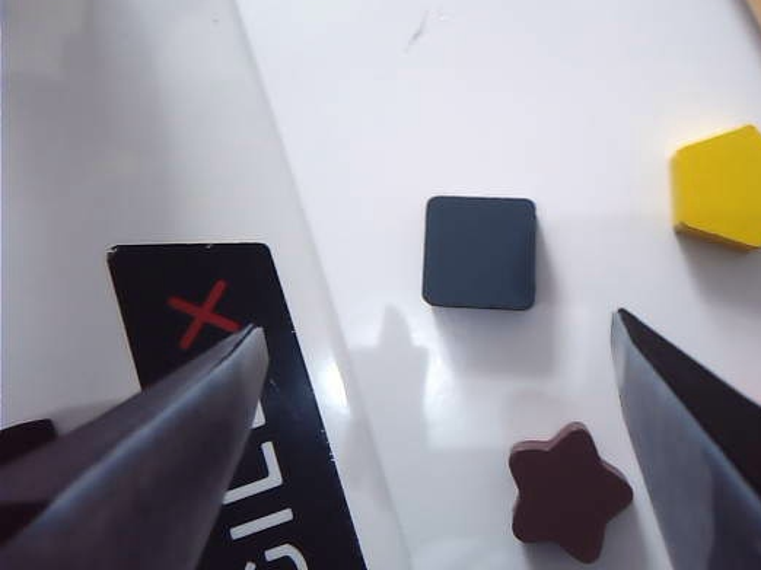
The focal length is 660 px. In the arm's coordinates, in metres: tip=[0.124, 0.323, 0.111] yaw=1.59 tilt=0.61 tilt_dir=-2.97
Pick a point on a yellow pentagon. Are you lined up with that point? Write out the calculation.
Yellow pentagon: pixel (736, 187)
Spot straight below the gripper: (459, 336)
Offset right in the image ≈ 0.076 m
Offset up in the image ≈ 0.046 m
Image right, in the arm's axes = (cos(yaw), sin(yaw)) = (cos(1.59), sin(1.59)) = (-0.019, 1.000)
Image up, in the arm's axes = (-sin(yaw), cos(yaw)) = (-1.000, -0.019)
Move = offset right × image right + offset up × image up = 0.076 × (-0.019, 1.000) + 0.046 × (-1.000, -0.019) = (-0.047, 0.075) m
New position = tip + move = (0.124, 0.323) + (-0.047, 0.075) = (0.077, 0.398) m
Distance to move = √((-0.047)² + 0.075²) = 0.089 m
Lined up (within 0.02 m)? 0.089 ≥ 0.02, so no
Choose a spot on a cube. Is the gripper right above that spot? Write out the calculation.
Cube: pixel (477, 238)
Spot straight below the gripper: (459, 336)
Offset right in the image ≈ 0.004 m
Offset up in the image ≈ 0.028 m
Image right, in the arm's axes = (cos(yaw), sin(yaw)) = (cos(1.59), sin(1.59)) = (-0.019, 1.000)
Image up, in the arm's axes = (-sin(yaw), cos(yaw)) = (-1.000, -0.019)
Move = offset right × image right + offset up × image up = 0.004 × (-0.019, 1.000) + 0.028 × (-1.000, -0.019) = (-0.028, 0.003) m
New position = tip + move = (0.124, 0.323) + (-0.028, 0.003) = (0.096, 0.326) m
Distance to move = √((-0.028)² + 0.003²) = 0.028 m
Lined up (within 0.02 m)? 0.028 ≥ 0.02, so no
